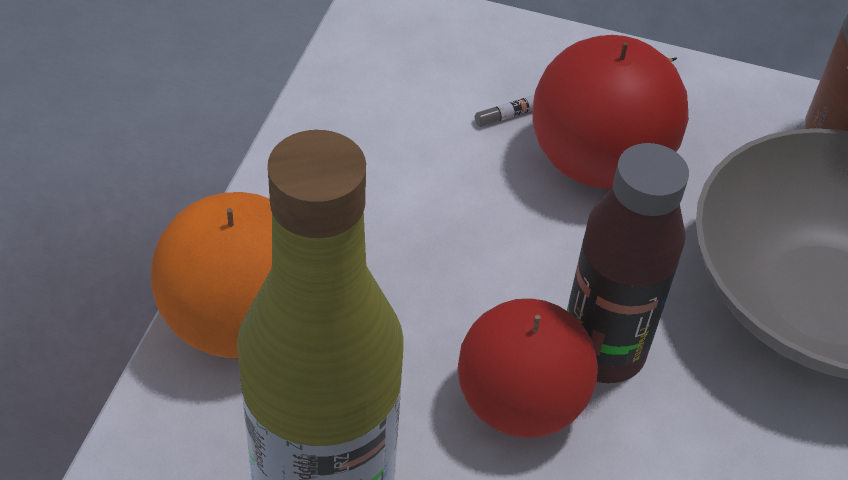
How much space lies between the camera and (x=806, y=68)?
1036 mm

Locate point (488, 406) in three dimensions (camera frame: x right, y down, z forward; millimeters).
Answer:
(29, 74, 561)

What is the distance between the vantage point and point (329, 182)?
0.378 metres

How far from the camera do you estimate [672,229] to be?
21.26 inches

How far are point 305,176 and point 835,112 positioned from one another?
399 millimetres

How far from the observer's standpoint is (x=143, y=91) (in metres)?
1.689

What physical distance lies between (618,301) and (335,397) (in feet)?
0.586

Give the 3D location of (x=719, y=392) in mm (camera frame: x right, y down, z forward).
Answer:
(144, 75, 614)

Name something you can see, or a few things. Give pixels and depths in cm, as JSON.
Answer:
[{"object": "bottle", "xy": [630, 259], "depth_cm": 54.3}]

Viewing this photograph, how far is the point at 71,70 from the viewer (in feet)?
5.602

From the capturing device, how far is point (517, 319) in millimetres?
564

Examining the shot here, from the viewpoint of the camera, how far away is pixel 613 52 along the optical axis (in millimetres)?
654

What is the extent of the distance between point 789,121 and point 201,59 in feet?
3.736

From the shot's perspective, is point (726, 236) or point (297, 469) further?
point (726, 236)

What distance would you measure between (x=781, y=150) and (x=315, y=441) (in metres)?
0.339

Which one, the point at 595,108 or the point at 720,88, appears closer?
the point at 595,108

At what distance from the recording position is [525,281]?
2.139ft

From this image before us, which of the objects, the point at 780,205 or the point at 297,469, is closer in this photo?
the point at 297,469
